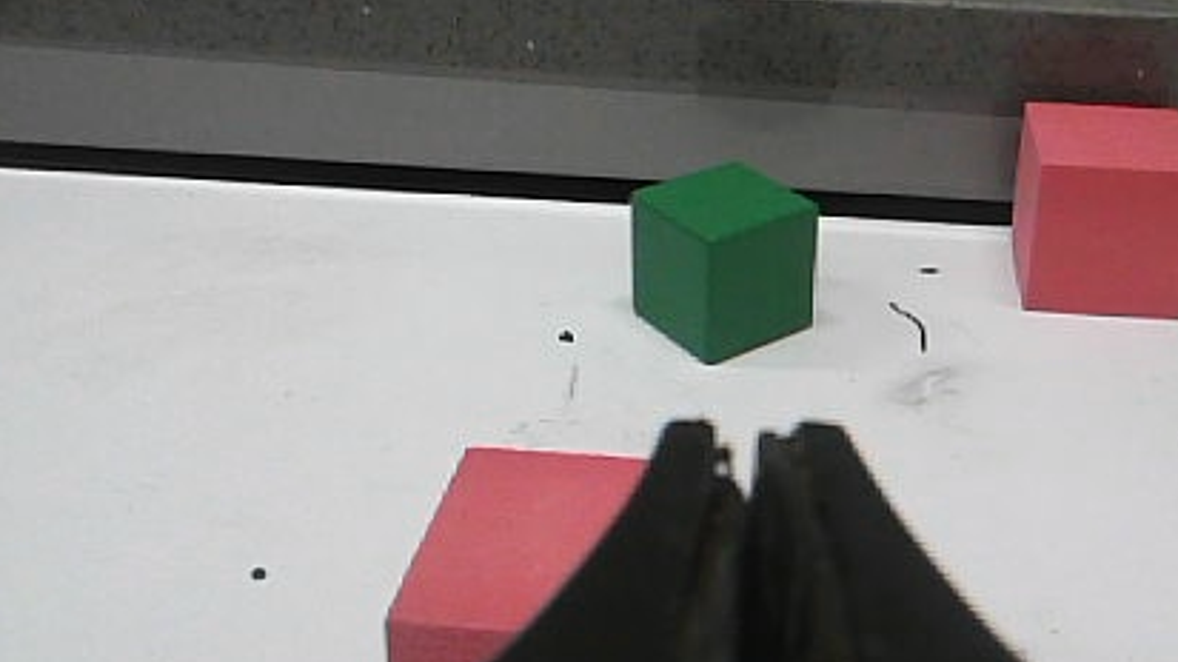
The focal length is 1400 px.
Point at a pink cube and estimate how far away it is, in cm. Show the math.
Location: (1113, 181)
Edge pixels: (1105, 311), (1117, 106)
Size in pixels = sqrt((1117 - 1105)**2 + (311 - 106)**2) = 205 px
Real size ~ 7.9 cm
Depth = focal length * real size / size in pixels = 1400 * 7.9 / 205 = 54.0 cm
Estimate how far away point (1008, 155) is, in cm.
57.3
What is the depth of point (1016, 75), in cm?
55.7
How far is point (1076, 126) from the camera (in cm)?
52.5
